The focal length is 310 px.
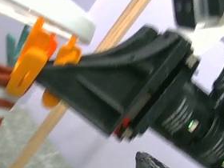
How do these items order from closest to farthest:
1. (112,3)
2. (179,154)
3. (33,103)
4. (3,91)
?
(3,91), (179,154), (112,3), (33,103)

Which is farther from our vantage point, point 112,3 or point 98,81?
point 112,3

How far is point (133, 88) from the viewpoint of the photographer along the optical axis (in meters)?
0.263

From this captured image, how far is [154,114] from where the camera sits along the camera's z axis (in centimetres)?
26.2

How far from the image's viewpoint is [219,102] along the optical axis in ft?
0.978

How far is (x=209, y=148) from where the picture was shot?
300 mm

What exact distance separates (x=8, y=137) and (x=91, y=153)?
0.259 m

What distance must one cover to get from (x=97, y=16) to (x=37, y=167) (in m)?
0.475

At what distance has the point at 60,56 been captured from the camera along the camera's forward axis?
259 millimetres

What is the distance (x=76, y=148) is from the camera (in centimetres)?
97.9

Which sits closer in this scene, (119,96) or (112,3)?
(119,96)

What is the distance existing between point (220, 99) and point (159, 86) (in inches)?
2.72

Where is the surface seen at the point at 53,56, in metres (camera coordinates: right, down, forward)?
(-0.049, -0.023, 0.263)

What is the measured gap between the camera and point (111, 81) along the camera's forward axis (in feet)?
0.853

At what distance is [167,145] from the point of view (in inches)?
33.56

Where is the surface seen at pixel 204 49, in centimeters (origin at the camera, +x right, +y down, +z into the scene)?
(7.6, -2.7, 27.5)

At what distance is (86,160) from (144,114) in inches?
28.94

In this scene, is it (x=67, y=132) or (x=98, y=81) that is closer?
(x=98, y=81)

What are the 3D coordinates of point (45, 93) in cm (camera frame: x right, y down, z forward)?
(-5.5, 0.8, 25.7)

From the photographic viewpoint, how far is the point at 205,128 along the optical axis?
295mm

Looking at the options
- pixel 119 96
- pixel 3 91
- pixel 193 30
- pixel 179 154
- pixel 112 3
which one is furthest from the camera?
pixel 112 3

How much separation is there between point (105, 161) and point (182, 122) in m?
0.683
